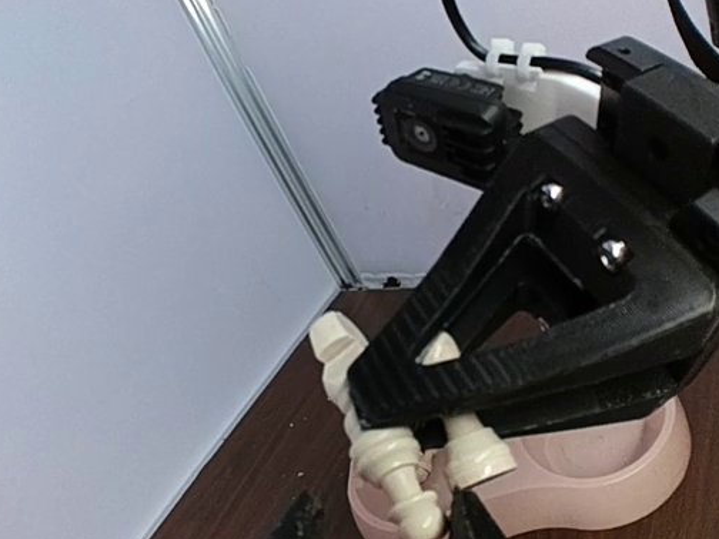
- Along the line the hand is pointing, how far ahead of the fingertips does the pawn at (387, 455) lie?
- Roughly 0.3 inches ahead of the tips.
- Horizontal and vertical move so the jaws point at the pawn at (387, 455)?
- 0.0 inches to the left and 0.3 inches up in the end effector's frame.
